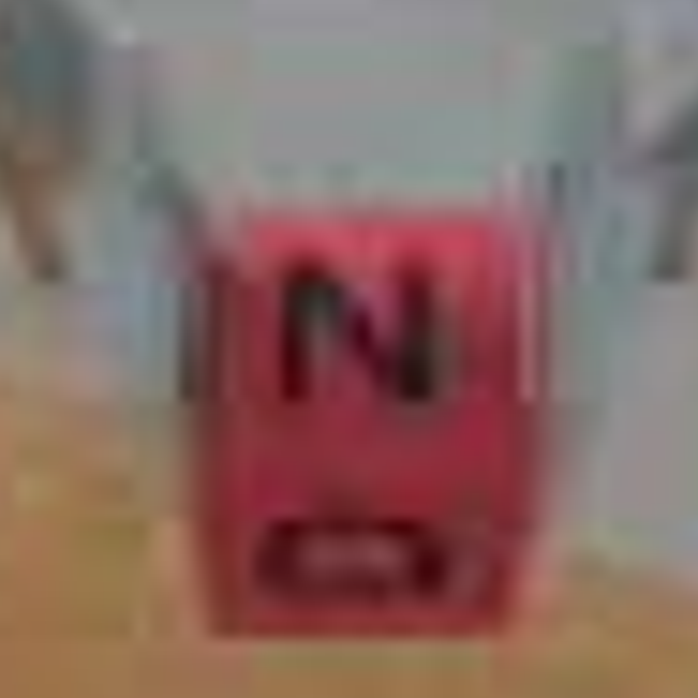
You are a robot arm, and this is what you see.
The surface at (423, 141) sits 15.8 in from the camera.
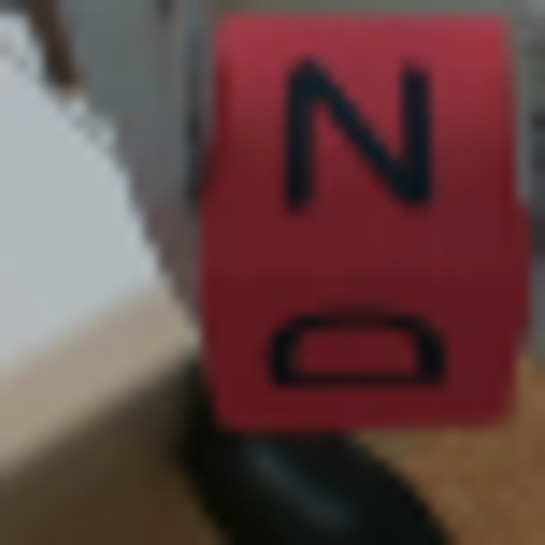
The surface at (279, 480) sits 10.4 in from the camera.
